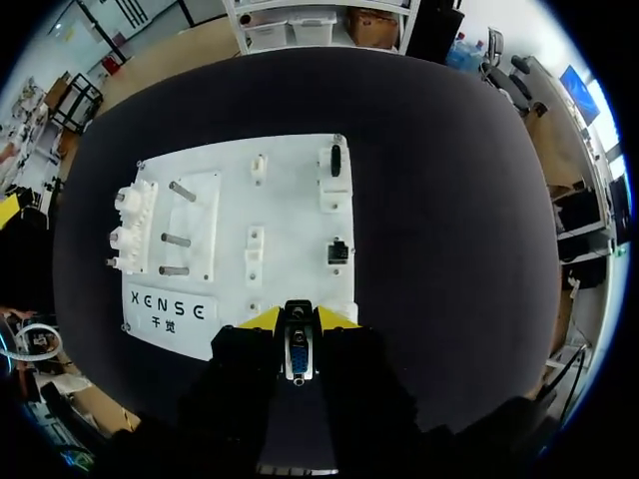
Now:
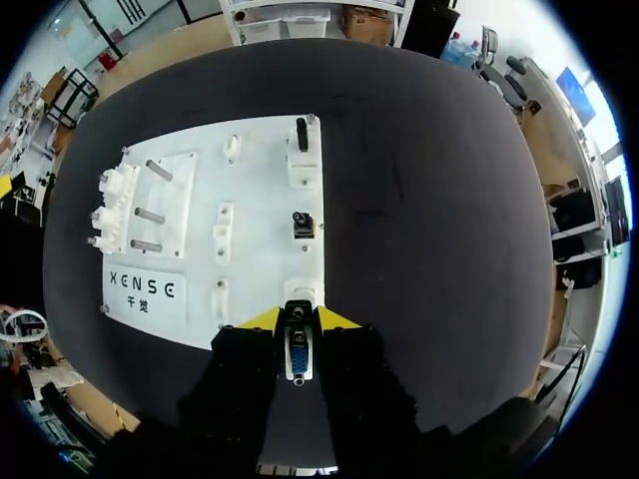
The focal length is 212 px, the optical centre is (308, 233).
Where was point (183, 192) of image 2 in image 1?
[208, 213]
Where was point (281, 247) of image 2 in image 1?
[313, 271]
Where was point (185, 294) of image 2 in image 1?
[215, 317]
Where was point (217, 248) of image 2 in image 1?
[248, 273]
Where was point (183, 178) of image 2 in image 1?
[207, 198]
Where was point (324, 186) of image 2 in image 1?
[354, 209]
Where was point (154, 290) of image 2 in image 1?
[181, 312]
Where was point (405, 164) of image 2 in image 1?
[428, 184]
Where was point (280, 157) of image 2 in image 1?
[310, 180]
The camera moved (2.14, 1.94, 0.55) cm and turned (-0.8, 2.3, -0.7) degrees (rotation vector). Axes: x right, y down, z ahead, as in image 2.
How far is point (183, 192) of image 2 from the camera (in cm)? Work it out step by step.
In image 1: (208, 213)
Lens distortion: too large to triangulate
Estimated depth: about 19.5 cm
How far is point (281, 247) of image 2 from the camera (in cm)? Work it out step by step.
In image 1: (313, 271)
Lens distortion: small
Without the rotation = (313, 271) rotated by (0.8, -2.3, 0.7) degrees = (304, 268)
Disparity in x = 304 - 281 = 23 px
Pixels from centre = 304 - 308 = -4 px
Depth = (focal length * move right - pixels from centre * move ahead) / disparity = (212 * 2.14 - (-4) * 0.55) / 23 = (453.68 - (-2.2)) / 23 = 455.88 / 23 = 19.8 cm
